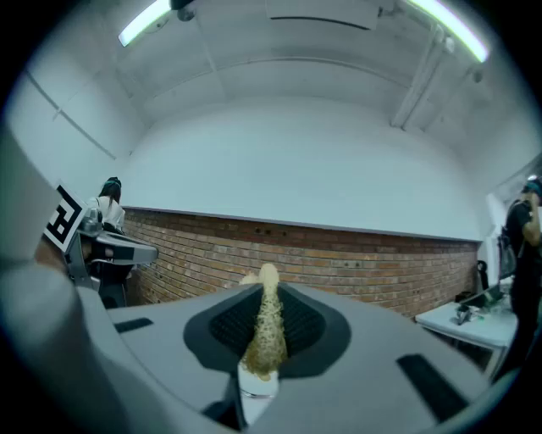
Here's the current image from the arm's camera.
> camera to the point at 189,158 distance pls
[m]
Roughly 1.014 m from the viewpoint.
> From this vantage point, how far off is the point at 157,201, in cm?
I'd estimate 91.7 cm.
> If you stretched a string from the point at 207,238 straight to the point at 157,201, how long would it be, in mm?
Close to 617 mm.
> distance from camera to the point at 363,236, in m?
Somewhere near 0.822 m.
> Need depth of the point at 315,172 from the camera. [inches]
It's about 33.4 in away.
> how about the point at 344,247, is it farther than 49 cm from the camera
Yes.
